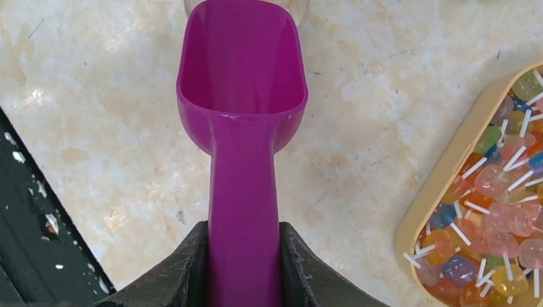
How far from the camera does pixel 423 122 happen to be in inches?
12.40

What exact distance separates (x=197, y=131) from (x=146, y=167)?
165 millimetres

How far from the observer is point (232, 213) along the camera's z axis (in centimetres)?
12.3

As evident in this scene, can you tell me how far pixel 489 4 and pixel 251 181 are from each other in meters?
0.286

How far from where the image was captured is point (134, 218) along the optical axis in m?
0.310

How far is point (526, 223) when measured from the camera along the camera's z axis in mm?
285

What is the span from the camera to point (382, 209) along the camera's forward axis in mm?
313

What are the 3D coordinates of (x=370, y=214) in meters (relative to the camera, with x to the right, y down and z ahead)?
(0.079, 0.049, 0.313)

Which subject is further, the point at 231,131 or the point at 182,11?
the point at 182,11

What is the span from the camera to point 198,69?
0.199 meters

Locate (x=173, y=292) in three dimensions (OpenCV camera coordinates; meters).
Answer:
(-0.020, 0.029, 0.078)

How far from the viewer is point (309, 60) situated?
0.314m

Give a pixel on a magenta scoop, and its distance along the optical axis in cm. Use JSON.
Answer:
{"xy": [242, 91], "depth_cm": 20.6}

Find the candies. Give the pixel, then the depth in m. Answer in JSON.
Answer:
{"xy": [520, 192], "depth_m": 0.291}

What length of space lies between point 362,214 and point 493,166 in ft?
0.323

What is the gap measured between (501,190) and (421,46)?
0.410 feet

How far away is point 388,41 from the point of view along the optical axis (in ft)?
1.035

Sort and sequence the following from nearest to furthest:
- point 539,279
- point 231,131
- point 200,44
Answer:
point 231,131 < point 200,44 < point 539,279

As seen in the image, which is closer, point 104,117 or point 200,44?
point 200,44
